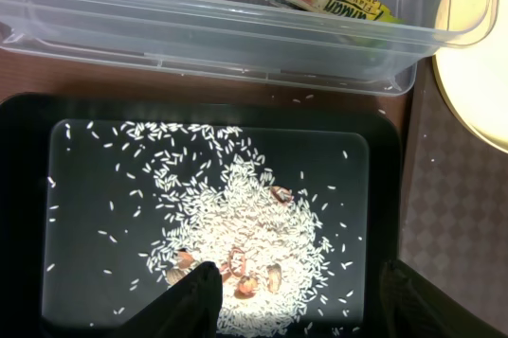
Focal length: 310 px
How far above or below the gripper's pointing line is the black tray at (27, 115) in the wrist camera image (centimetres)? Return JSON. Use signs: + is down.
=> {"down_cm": -1.3}
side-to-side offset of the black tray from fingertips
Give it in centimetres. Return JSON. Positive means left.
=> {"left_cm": 18.3}
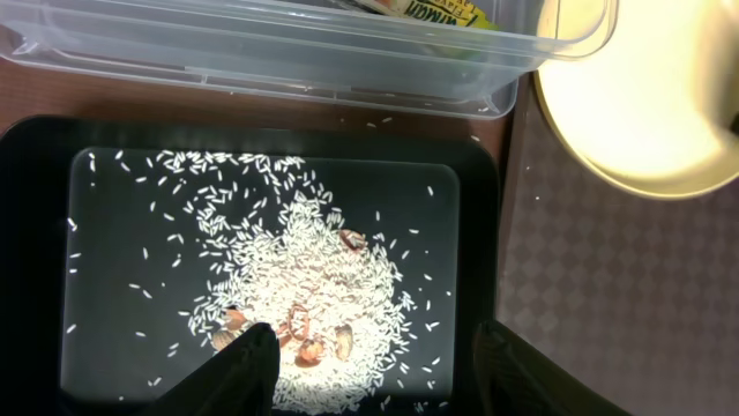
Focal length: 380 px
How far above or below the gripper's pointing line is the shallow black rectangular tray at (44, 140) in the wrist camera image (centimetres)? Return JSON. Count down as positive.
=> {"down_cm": -1.6}
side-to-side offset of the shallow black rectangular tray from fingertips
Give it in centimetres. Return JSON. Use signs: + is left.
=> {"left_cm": 18.1}
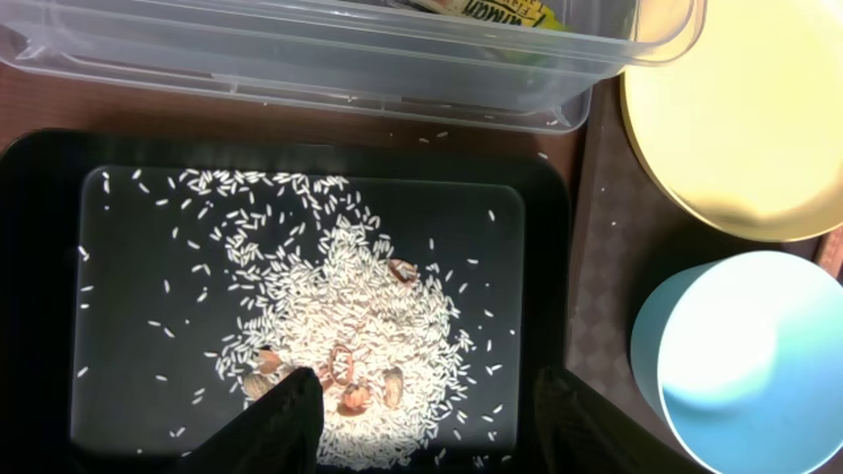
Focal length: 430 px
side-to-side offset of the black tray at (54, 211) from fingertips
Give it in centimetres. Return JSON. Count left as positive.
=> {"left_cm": 19.1}
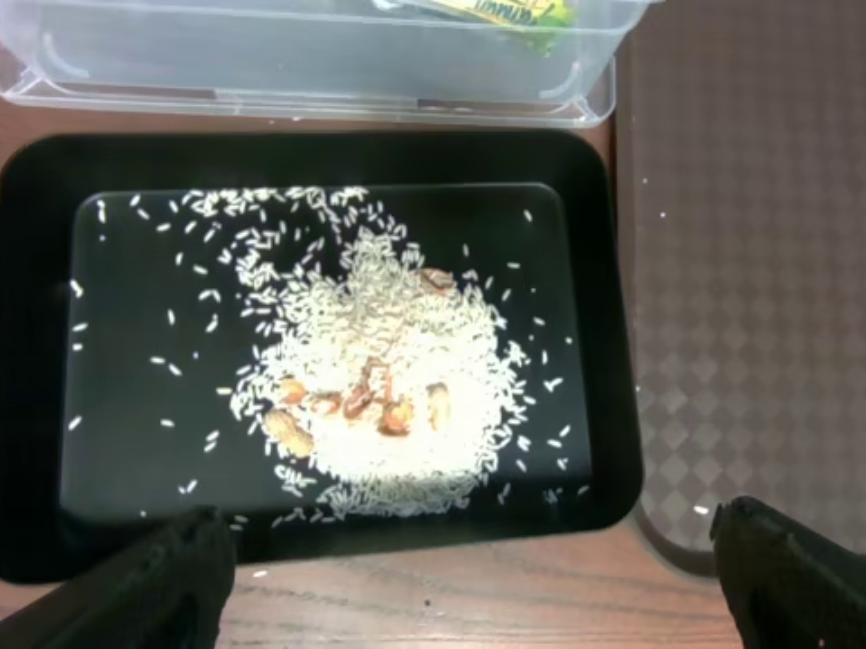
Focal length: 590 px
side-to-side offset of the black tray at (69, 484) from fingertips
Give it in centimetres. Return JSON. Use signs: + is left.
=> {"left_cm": 18.1}
